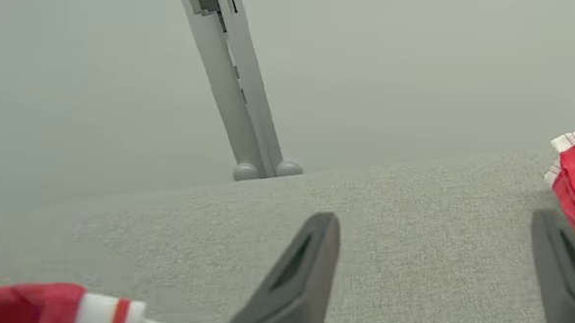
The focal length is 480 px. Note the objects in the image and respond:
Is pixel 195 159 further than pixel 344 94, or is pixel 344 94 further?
pixel 195 159

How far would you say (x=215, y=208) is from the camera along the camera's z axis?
0.434 metres

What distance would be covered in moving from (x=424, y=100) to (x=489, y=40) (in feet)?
0.410

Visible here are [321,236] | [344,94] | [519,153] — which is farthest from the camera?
[344,94]

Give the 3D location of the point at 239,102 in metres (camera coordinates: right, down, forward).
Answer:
(-0.065, -0.085, 0.761)

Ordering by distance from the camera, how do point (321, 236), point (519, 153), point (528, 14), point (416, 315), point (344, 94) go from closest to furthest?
point (321, 236), point (416, 315), point (519, 153), point (528, 14), point (344, 94)

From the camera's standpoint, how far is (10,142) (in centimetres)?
85.7

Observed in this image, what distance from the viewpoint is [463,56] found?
0.647m

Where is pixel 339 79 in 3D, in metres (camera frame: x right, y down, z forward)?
(0.075, -0.116, 0.702)

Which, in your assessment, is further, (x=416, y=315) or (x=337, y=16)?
(x=337, y=16)

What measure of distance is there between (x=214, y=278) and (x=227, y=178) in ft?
1.610

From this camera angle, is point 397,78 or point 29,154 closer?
point 397,78

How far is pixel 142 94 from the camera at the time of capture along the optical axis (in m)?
0.781

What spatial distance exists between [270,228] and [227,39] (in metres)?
0.406

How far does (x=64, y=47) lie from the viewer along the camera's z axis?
0.768m

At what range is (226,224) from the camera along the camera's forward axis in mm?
400

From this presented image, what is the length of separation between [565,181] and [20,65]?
29.73 inches

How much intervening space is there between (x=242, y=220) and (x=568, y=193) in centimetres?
24.6

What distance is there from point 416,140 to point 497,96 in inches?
5.41

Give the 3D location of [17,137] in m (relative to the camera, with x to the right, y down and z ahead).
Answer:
(-0.395, -0.034, 0.850)

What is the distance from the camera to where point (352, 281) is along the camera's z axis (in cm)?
29.8

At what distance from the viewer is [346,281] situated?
0.984ft

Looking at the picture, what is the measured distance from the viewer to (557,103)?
0.648 meters
